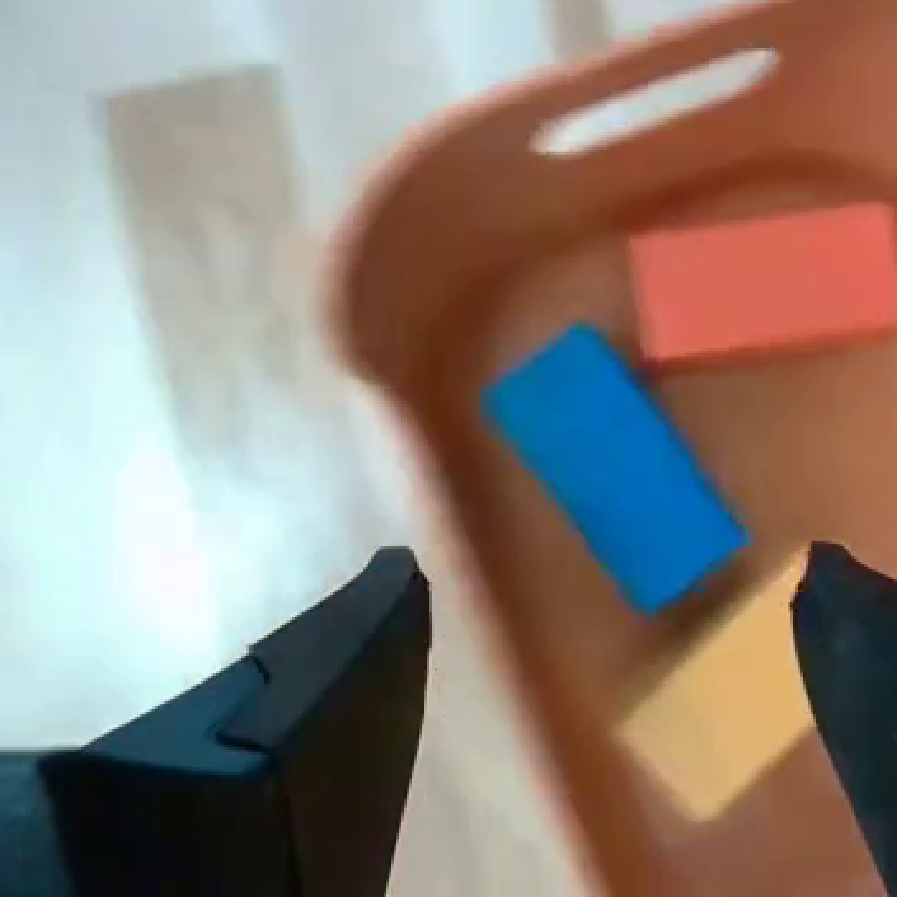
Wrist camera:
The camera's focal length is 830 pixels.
To point straight at the orange block near [715, 707], the robot's hand shifts in its camera picture down.
The Euclidean distance from the gripper fingertips to the salmon block near [768, 283] is 4.0 inches.
In the pointing direction, the distance still to close between the jaws and the blue block near [608, 466] is 2.8 inches.
Depth-wise, along the approach, the orange block near [715, 707] lies in front of the fingers by 2.0 inches.
In the left-right direction, the orange block near [715, 707] is displaced from the claw by 1.1 inches to the right.
